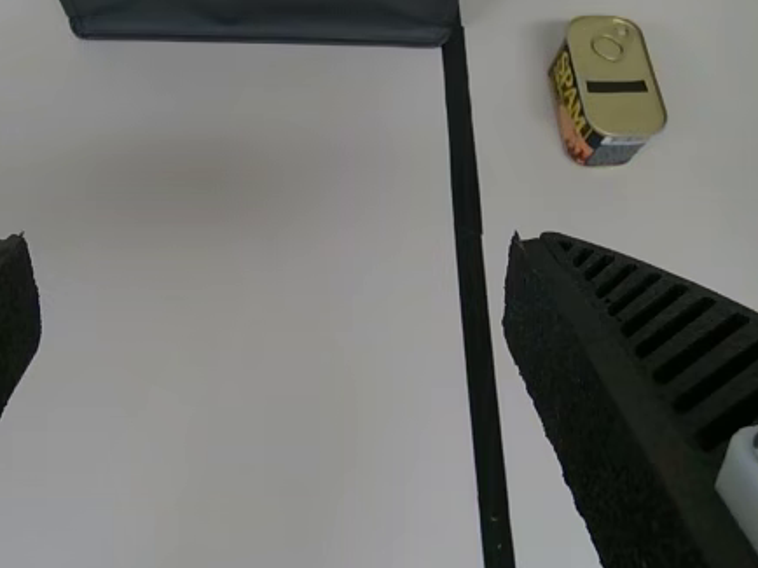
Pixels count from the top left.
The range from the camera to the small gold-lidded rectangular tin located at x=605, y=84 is 46.5 centimetres.
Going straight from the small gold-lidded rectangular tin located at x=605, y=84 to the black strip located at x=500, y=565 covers 31.1 centimetres.
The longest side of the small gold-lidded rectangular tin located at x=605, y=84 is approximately 10.9 centimetres.
